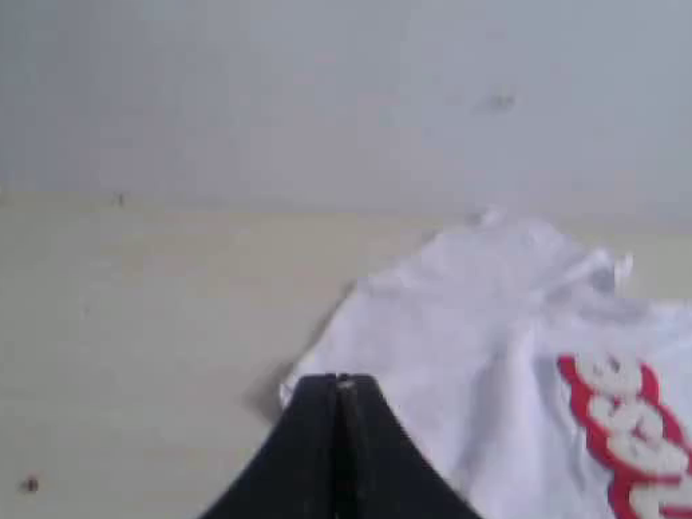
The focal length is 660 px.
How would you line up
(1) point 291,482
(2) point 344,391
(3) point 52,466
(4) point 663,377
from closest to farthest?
(1) point 291,482, (2) point 344,391, (3) point 52,466, (4) point 663,377

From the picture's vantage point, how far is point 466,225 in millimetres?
682

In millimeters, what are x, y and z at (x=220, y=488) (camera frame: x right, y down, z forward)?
(-71, 130, 375)

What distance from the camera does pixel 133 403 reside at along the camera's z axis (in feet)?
1.424

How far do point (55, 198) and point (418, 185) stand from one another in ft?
1.247

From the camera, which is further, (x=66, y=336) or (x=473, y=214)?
(x=473, y=214)

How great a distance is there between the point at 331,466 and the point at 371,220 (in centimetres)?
60.5

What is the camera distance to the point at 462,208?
0.677 metres

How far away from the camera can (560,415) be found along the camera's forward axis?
443mm

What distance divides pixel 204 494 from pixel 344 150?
0.371 metres

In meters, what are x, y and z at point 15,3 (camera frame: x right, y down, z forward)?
(-0.295, -0.228, 0.583)

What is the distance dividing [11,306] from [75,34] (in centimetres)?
25.3

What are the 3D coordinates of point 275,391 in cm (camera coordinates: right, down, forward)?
(-4.9, 9.0, 45.3)

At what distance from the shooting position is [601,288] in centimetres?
60.5

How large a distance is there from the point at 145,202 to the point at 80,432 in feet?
1.083

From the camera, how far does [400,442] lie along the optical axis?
0.091 m

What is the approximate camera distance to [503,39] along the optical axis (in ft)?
1.892

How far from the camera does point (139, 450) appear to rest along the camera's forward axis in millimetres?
399

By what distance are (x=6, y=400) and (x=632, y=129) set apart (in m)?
0.561

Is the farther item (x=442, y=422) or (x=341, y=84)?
(x=341, y=84)

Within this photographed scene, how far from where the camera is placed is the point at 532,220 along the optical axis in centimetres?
67.8

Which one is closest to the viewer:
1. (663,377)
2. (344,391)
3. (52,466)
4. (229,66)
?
(344,391)
